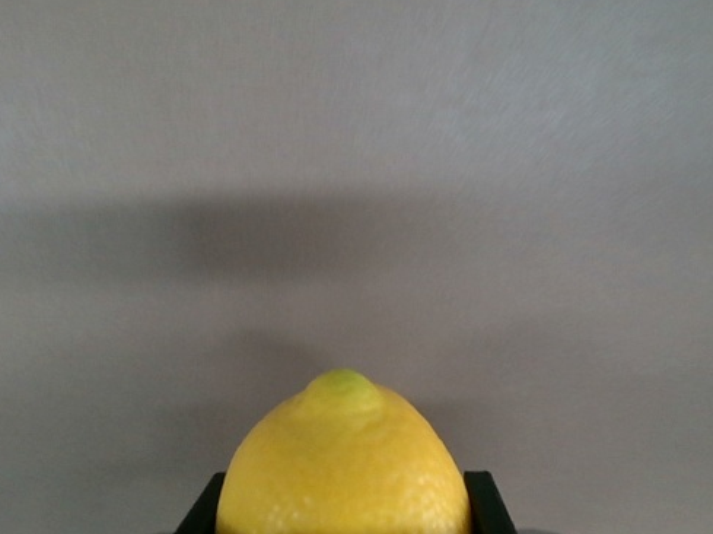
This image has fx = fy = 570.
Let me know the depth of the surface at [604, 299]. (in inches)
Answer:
Around 8.0 in.
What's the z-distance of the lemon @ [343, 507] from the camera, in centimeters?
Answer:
I'd estimate 11.4 cm.
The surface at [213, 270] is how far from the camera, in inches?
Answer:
The depth is 8.3 in.
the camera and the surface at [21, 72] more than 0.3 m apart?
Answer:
nope
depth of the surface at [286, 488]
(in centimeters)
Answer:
Looks like 11.8 cm.
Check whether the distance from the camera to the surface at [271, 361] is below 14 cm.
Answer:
nope
